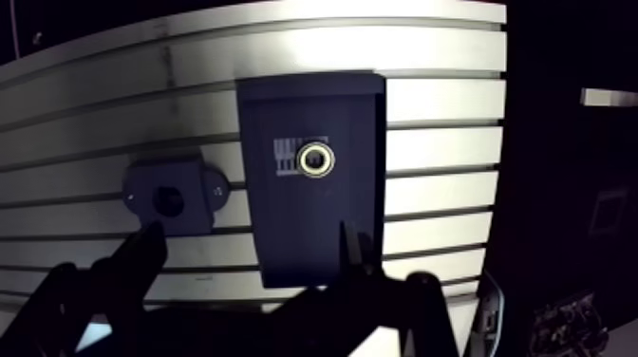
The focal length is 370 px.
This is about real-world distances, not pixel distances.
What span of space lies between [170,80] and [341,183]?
0.630 feet

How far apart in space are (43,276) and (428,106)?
1.758 ft

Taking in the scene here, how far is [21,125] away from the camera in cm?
31.9

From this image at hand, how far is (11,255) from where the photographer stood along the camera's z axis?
0.38 meters

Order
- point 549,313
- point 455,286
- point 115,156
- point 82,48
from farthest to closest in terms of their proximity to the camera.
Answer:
point 549,313
point 455,286
point 115,156
point 82,48

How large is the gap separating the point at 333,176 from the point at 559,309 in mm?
2035

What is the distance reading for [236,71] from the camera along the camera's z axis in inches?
12.27

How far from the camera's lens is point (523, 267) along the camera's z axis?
1608mm

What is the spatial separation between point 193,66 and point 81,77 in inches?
4.95

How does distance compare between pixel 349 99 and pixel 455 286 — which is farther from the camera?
pixel 455 286

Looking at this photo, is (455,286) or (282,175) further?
(455,286)

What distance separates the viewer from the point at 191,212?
1.111ft

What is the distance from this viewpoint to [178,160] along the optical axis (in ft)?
1.06

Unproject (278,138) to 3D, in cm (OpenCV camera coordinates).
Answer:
(-3.3, -4.6, 33.3)

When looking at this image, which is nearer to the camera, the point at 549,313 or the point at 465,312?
the point at 465,312

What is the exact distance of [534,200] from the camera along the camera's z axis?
4.798 feet

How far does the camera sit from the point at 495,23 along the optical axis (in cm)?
30.4

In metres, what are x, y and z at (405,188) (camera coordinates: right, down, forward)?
(0.093, 0.000, 0.366)

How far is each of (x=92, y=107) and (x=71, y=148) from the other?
0.05 metres

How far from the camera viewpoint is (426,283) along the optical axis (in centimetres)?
11.5

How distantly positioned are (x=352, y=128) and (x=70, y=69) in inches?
11.59

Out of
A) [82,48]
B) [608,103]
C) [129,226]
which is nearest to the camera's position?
[82,48]

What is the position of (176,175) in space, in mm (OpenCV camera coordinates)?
(-129, -12, 323)
